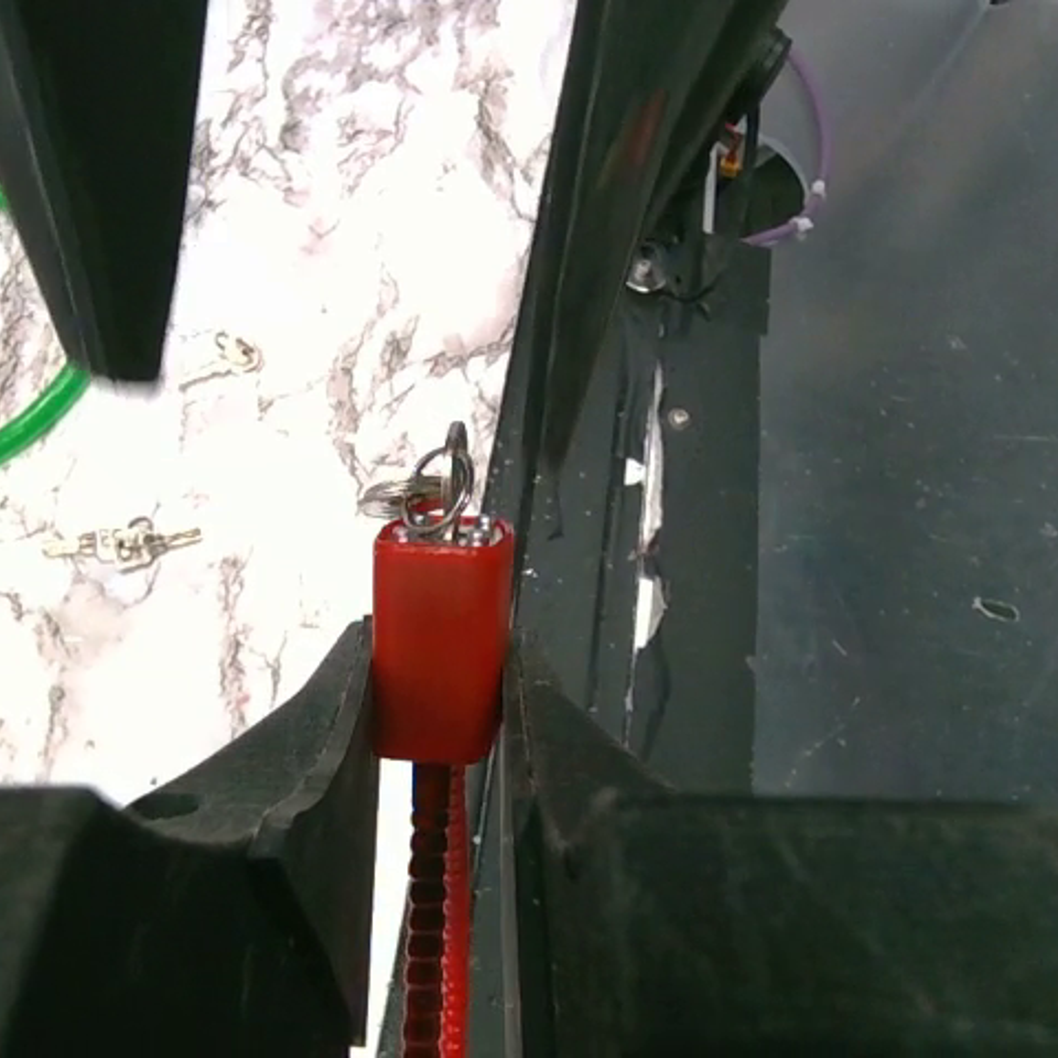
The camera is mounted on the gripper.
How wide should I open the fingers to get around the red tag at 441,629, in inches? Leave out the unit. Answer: 0.7
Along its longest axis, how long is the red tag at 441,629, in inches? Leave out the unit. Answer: 1.2
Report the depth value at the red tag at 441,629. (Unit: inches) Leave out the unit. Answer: 4.5
